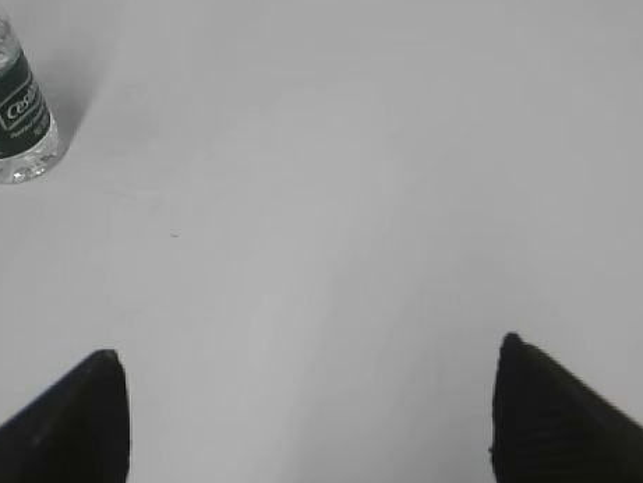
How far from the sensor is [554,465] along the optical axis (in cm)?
9.6

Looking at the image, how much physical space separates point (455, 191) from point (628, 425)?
340 mm

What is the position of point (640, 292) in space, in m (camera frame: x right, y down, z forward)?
(0.176, 0.028, 0.381)

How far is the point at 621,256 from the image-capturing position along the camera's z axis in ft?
1.30

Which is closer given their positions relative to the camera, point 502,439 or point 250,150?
point 502,439

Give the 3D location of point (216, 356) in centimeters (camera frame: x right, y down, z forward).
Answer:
(-5.5, 6.1, 35.9)

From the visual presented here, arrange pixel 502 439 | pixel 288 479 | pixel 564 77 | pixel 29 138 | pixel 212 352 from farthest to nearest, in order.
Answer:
pixel 564 77 > pixel 29 138 > pixel 212 352 > pixel 288 479 > pixel 502 439

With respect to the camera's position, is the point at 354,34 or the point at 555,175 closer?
the point at 555,175

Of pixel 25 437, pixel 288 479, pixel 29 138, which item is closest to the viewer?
pixel 25 437

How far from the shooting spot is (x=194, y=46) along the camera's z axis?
1.660ft

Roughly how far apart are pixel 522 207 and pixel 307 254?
0.13m

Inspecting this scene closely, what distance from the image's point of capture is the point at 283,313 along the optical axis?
37.5cm

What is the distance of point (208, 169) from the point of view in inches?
17.16

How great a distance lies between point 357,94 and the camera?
47.6cm

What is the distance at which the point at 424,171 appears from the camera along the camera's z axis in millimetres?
434

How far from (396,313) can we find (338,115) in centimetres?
15.6

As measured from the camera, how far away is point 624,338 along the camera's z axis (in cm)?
36.5

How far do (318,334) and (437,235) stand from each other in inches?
3.78

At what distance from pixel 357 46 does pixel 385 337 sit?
0.784ft

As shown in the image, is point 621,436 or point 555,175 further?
point 555,175

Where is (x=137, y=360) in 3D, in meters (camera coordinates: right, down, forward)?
(-0.096, 0.063, 0.358)

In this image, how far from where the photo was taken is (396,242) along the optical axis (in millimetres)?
402

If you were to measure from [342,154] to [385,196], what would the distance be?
0.04m
